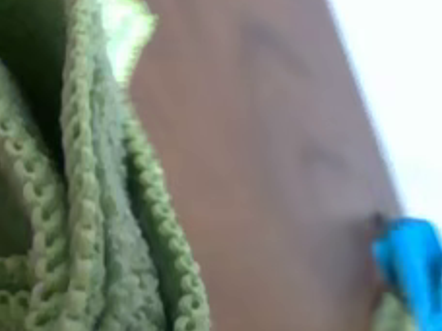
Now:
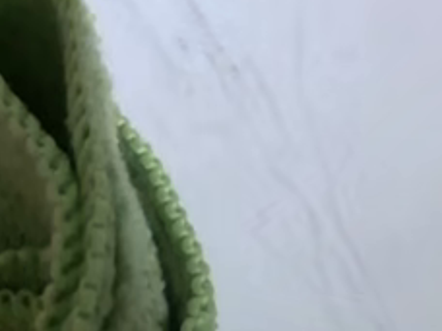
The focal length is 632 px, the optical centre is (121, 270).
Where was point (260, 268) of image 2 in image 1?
out of view
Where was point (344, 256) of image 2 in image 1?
out of view
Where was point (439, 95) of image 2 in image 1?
out of view
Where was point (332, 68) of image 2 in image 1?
out of view
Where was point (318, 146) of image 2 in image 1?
out of view
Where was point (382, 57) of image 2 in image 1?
out of view
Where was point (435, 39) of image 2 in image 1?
out of view
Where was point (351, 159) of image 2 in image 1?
out of view
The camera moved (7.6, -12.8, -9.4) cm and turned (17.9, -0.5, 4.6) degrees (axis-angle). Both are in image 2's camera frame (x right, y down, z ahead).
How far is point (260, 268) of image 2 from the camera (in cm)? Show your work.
Match in image 1: out of view, so can't triangulate
Estimated depth: about 44.8 cm
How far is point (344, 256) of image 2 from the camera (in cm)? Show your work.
Match in image 1: out of view, so can't triangulate
Estimated depth: about 42.8 cm
